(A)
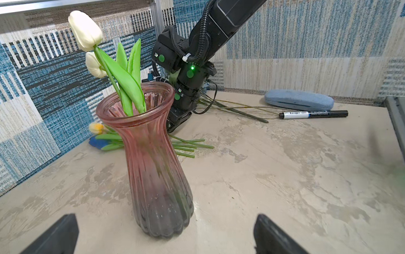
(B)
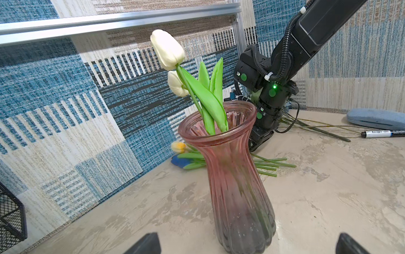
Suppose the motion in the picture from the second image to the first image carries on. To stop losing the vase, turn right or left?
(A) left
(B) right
A

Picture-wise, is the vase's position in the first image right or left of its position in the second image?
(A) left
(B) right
A

